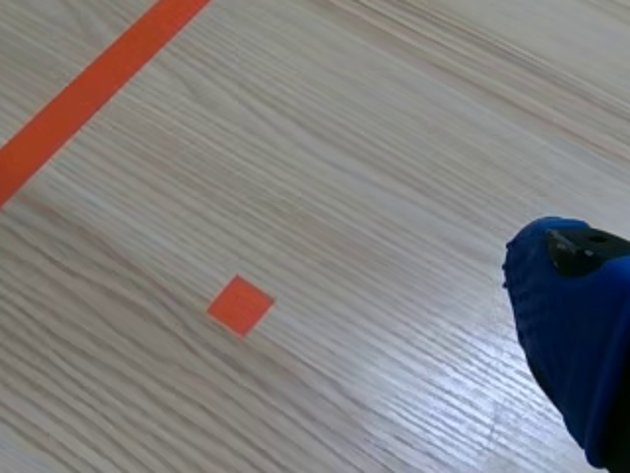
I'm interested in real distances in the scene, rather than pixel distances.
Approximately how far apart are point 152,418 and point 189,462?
21 mm

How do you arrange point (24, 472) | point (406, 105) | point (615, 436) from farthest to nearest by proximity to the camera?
point (406, 105)
point (24, 472)
point (615, 436)

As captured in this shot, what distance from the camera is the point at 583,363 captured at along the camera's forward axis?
0.10 meters

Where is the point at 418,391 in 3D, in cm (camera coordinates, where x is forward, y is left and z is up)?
(30.3, -4.0, -6.0)

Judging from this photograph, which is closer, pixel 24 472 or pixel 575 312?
pixel 575 312

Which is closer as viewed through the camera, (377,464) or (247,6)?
(377,464)

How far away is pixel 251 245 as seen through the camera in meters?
0.33

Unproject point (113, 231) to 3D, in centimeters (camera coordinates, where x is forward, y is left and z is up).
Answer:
(32.0, 8.4, 0.2)

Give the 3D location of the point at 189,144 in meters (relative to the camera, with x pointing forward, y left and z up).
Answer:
(0.344, 0.056, 0.041)

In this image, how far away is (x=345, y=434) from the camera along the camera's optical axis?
29.2 cm

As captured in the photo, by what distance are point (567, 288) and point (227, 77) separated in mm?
283

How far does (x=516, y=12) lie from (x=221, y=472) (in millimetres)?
276

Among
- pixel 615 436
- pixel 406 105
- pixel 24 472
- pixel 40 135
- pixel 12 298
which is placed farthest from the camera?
pixel 406 105

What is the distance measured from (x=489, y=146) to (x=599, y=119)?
62mm

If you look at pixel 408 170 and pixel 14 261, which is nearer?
pixel 14 261

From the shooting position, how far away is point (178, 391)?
29.2 centimetres

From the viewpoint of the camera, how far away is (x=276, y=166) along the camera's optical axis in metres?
0.34

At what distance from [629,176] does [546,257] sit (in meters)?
0.28

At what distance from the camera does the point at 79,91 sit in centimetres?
35.1

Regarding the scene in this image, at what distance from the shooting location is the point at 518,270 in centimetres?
11.9

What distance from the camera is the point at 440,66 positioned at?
1.251ft

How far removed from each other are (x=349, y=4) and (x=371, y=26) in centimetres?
1.7

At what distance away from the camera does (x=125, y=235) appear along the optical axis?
32.0cm
